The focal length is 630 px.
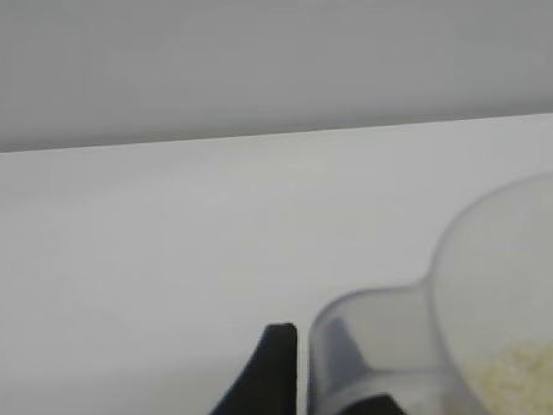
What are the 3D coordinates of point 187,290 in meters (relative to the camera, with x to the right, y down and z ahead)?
(-0.029, 0.028, 0.211)

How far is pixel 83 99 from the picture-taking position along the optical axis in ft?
1.003

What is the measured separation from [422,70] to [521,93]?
2.05 inches

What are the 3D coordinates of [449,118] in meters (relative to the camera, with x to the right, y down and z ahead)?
(0.087, -0.045, 0.317)

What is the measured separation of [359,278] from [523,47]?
0.160 metres

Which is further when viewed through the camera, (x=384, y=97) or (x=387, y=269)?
(x=384, y=97)

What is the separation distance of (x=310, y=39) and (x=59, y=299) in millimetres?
160

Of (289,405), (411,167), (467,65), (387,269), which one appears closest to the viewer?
(289,405)

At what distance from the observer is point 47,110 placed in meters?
0.308

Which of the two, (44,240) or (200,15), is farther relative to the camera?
(200,15)

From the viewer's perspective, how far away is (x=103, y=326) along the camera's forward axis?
201 millimetres

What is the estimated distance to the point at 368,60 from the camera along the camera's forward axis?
11.76 inches

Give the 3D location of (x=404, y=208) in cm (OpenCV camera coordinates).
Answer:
(4.8, 0.0, 23.7)

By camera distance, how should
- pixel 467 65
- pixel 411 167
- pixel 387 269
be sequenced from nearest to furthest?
pixel 387 269
pixel 411 167
pixel 467 65

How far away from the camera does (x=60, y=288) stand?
217 millimetres

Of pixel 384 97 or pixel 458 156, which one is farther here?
pixel 384 97

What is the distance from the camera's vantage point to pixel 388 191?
0.808 feet

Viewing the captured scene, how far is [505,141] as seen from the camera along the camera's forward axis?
27.1cm

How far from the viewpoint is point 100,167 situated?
0.278 m

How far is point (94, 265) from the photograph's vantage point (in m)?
0.225

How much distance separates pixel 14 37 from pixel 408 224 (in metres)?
0.192

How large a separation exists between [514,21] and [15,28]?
0.736 feet

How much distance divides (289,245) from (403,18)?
5.11 inches
